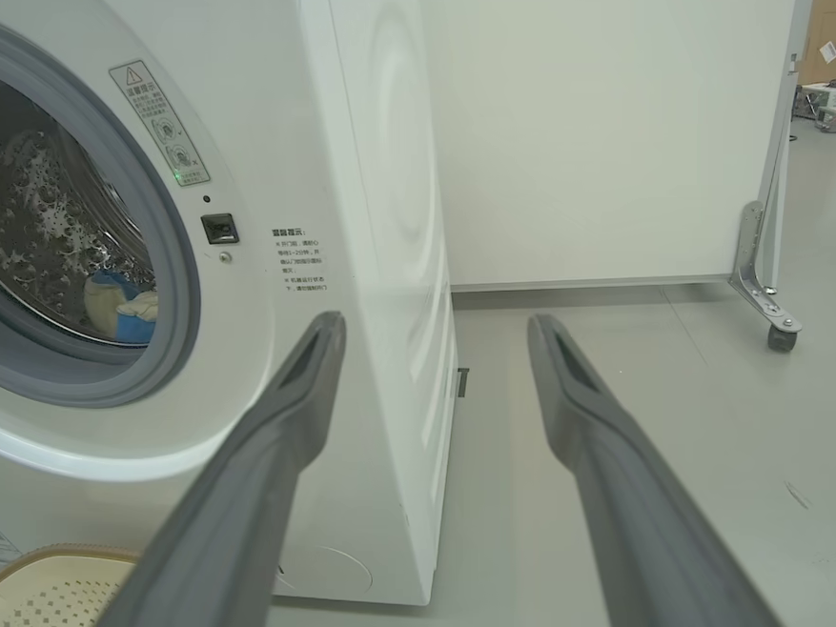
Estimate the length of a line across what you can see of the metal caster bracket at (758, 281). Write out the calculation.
Physical size ≈ 26.0 cm
Edge pixels: (740, 225), (780, 349)
Size in pixels = √((780 - 740)² + (349 - 225)²) = 130 px
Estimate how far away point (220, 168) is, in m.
0.293
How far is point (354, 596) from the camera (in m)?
0.524
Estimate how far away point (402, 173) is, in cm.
44.4
